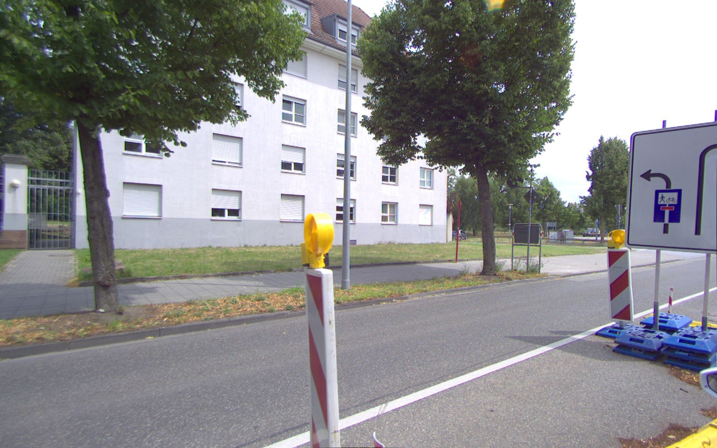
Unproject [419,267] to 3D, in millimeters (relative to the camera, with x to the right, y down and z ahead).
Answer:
(2003, 1346, 12739)

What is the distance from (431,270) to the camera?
12.2 meters

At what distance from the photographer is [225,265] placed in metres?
11.2

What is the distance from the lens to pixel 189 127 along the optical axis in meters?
6.45

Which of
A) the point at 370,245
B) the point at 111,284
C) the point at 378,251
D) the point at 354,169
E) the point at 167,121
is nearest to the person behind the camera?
the point at 111,284

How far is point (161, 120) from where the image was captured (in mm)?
6112

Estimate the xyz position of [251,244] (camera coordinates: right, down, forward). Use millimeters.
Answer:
(-5504, 854, 18411)

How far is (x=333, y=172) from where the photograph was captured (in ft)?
75.2

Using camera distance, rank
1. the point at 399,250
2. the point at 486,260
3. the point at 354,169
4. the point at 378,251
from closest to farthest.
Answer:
the point at 486,260 → the point at 378,251 → the point at 399,250 → the point at 354,169

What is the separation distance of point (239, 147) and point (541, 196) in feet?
215

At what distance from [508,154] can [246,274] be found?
26.4ft

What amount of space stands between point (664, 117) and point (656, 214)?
1304 mm

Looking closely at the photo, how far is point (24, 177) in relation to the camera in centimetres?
1440

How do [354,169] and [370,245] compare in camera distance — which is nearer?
[370,245]

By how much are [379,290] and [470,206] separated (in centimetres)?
5765

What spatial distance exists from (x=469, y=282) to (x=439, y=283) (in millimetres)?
1076

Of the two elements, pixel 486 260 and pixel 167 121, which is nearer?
pixel 167 121

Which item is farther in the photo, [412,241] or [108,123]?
[412,241]

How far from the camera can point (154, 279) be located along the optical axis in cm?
896

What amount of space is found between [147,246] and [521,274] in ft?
51.4

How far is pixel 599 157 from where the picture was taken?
1629 inches

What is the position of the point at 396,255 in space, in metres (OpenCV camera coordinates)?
(1.45, 1.17, 15.24)

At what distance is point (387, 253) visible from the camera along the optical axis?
1595cm
